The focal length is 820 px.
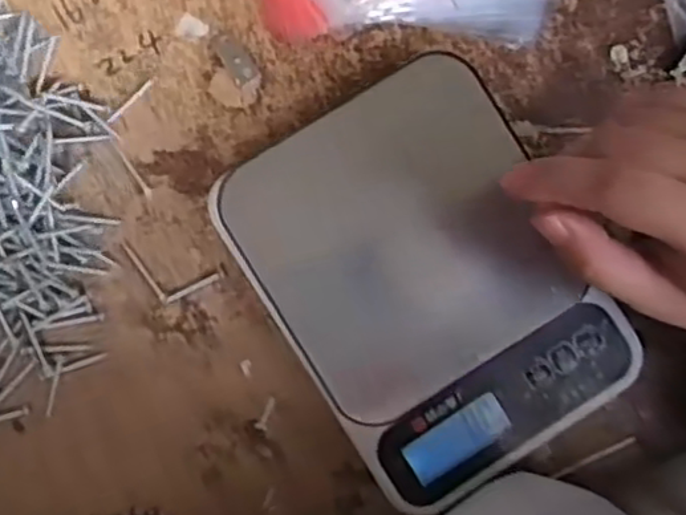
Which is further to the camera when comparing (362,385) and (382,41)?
(382,41)

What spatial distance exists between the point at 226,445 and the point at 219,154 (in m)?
0.147

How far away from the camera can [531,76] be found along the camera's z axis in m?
0.430

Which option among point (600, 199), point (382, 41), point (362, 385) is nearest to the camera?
point (600, 199)

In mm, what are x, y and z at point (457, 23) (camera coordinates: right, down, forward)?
(58, -120, 421)

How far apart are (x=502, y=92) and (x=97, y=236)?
0.220 meters

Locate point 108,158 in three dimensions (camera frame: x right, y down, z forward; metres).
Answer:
(-0.119, -0.050, 0.413)

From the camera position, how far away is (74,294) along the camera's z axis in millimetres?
404

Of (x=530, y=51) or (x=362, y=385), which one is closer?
(x=362, y=385)

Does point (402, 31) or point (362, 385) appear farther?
point (402, 31)

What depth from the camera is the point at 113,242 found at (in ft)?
1.349

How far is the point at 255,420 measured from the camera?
0.415 meters

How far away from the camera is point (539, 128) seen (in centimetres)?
43.1

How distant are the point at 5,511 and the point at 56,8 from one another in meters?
0.251

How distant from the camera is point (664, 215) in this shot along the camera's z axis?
27.1cm

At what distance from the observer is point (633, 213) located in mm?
274

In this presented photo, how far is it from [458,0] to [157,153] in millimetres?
172

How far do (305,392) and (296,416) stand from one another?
13 millimetres

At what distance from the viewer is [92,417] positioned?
0.410m

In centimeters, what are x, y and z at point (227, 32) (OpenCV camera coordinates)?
(-5.9, -11.5, 41.8)

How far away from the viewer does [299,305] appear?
0.385 meters

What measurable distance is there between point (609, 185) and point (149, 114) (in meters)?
0.239

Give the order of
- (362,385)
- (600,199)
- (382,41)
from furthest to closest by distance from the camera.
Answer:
1. (382,41)
2. (362,385)
3. (600,199)
